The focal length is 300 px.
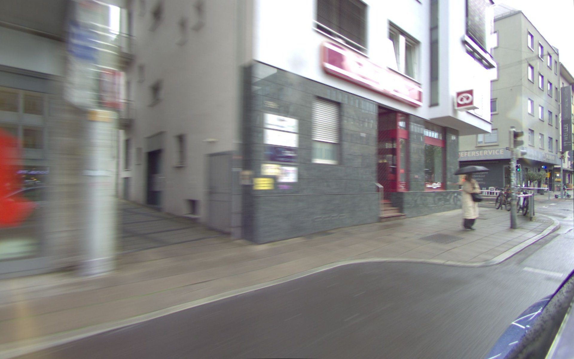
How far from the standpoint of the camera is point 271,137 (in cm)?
695

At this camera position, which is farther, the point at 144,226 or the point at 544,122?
the point at 544,122

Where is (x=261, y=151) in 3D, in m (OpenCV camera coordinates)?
(-0.49, -0.53, 6.78)

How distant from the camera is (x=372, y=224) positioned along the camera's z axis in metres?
9.00

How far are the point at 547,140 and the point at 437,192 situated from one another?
29609 mm

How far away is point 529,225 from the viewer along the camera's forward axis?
9.49 meters

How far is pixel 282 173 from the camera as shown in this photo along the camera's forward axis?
7.19 m

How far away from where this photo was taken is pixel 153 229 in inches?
311

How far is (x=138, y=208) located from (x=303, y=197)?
8331mm

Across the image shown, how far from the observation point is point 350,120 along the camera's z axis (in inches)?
353

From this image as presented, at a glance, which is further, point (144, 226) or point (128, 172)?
point (128, 172)

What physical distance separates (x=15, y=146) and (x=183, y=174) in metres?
5.62

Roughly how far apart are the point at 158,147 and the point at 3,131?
7.78 metres

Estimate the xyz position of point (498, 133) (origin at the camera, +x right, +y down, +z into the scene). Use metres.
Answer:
(21.09, -3.97, 29.07)

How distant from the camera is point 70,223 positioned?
14.8 feet

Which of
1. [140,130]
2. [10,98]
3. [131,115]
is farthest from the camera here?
[131,115]

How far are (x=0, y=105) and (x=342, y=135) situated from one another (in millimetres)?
8541

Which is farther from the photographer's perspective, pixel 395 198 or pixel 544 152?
pixel 544 152

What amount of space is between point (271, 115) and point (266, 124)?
0.27 metres

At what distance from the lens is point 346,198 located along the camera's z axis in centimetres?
851

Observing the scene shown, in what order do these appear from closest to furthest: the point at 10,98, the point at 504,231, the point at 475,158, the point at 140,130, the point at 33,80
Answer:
1. the point at 33,80
2. the point at 10,98
3. the point at 504,231
4. the point at 140,130
5. the point at 475,158

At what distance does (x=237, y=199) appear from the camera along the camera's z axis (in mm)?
6966

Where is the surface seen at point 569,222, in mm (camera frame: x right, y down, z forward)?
(10799, 1668, 11178)
